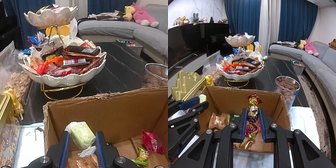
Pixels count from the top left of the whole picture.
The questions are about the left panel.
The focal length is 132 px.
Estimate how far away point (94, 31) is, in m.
1.56
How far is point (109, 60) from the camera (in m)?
0.65
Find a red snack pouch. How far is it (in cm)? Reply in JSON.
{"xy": [152, 141], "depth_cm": 22.7}
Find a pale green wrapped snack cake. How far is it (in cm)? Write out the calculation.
Location: (83, 134)
Edge pixels: (72, 122), (90, 146)
Span in the image = √((90 - 72)² + (146 - 122)²) = 30 px
Physical span ≈ 2.9 cm
Depth = focal length · physical span / span in the image = 132 · 2.9 / 30 = 12.8 cm
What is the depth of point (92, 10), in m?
2.01
